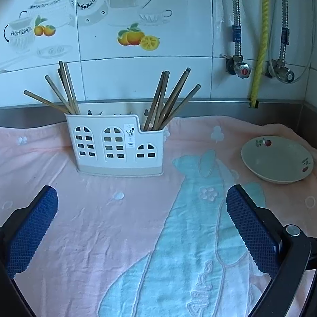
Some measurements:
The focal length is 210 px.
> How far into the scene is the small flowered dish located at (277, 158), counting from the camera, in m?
around 0.429m
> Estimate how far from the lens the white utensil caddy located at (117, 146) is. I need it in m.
around 0.406m
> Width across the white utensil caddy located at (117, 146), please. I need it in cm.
around 18.7cm
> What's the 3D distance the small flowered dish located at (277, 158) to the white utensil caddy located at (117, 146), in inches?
around 14.9in
